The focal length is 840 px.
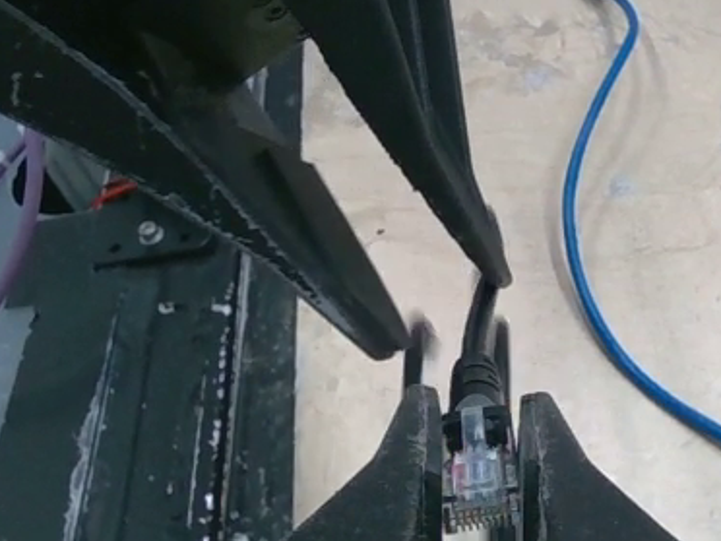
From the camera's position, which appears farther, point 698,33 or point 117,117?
point 698,33

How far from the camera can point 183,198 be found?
0.17 metres

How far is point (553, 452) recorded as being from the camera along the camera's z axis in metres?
0.11

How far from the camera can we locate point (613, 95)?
49.8 cm

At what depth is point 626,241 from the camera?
424 millimetres

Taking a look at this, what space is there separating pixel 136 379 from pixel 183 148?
0.968ft

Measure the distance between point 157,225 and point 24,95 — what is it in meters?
0.35

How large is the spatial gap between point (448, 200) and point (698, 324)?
253 mm

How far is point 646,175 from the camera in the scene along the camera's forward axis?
450 millimetres

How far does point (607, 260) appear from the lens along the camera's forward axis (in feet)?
1.37

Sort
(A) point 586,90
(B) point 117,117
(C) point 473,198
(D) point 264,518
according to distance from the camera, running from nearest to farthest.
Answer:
(B) point 117,117, (C) point 473,198, (D) point 264,518, (A) point 586,90

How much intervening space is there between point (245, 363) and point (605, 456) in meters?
0.19

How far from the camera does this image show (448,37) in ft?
0.66

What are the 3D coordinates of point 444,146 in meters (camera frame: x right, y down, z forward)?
(0.019, -0.027, 0.186)

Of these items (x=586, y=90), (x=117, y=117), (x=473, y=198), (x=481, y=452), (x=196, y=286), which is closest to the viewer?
(x=481, y=452)

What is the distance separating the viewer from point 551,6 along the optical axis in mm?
571

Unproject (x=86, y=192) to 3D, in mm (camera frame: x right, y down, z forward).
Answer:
(-160, -45, 536)

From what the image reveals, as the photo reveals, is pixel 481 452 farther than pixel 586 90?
No

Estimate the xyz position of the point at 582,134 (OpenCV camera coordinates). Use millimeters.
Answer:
(116, -71, 433)

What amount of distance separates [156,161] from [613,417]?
26.2 centimetres

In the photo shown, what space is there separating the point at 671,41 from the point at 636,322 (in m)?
0.22

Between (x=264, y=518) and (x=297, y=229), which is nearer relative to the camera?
(x=297, y=229)

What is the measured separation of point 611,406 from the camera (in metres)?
0.36
